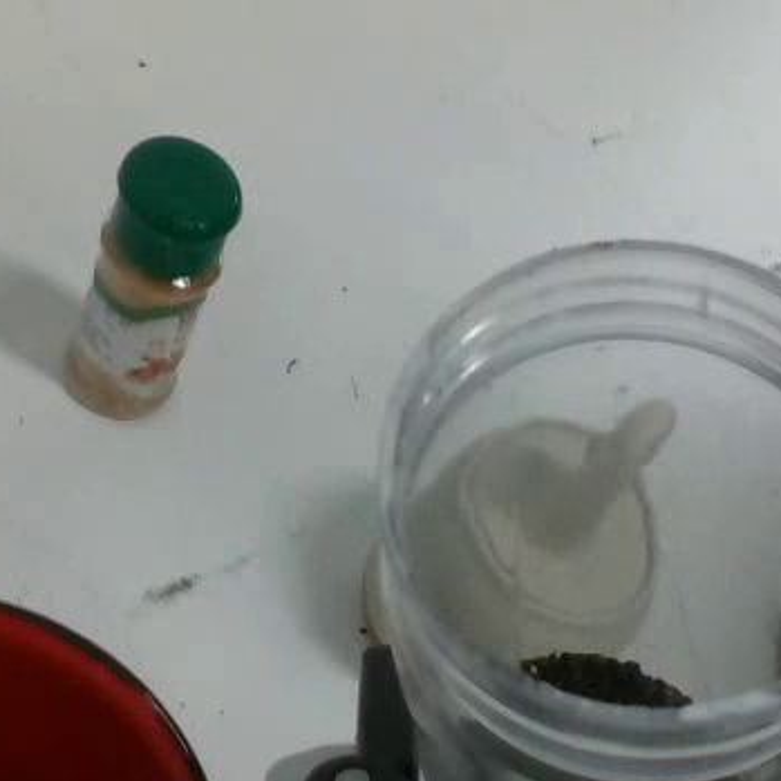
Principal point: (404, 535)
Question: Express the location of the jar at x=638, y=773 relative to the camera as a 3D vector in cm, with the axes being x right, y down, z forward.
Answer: (2.7, 2.7, 15.4)

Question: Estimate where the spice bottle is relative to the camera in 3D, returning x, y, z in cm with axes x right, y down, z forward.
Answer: (-6.3, -9.5, 38.4)

